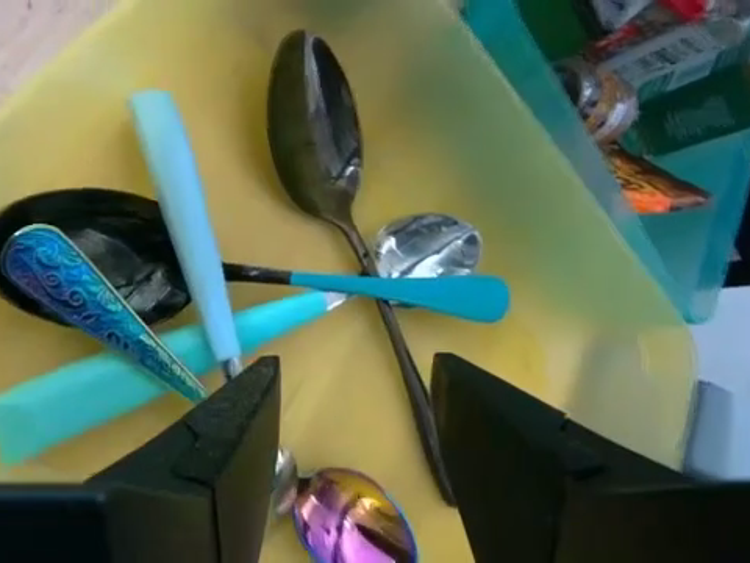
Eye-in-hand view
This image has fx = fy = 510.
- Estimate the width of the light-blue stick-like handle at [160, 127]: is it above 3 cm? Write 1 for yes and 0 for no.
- 0
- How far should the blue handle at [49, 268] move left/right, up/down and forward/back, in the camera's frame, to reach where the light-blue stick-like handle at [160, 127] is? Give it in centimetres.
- 2.3 cm to the right; 4.4 cm up; 2.2 cm forward
